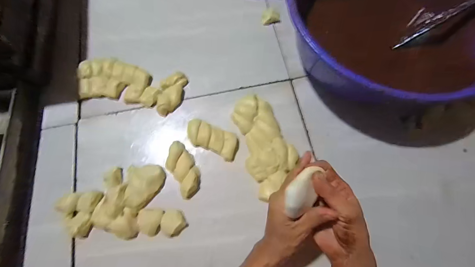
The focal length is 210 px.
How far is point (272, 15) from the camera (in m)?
0.537
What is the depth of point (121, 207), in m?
0.404
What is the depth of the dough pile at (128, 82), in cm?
49.8
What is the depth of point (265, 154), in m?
0.438
